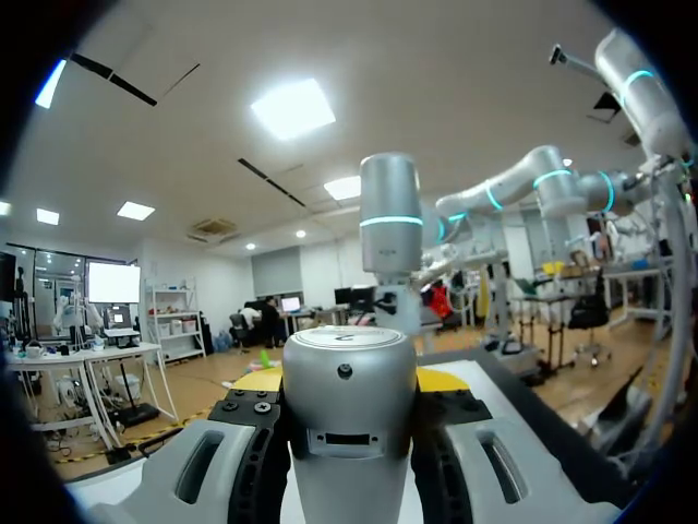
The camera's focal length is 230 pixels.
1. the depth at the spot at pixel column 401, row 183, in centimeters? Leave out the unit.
31.8
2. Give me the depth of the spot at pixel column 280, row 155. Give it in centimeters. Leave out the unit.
231.6
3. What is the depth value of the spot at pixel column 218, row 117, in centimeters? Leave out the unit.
147.8
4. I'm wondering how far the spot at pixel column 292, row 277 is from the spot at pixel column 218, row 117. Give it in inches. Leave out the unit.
165.8
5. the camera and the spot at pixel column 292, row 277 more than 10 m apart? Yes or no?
No
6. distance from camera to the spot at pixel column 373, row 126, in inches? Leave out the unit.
81.3
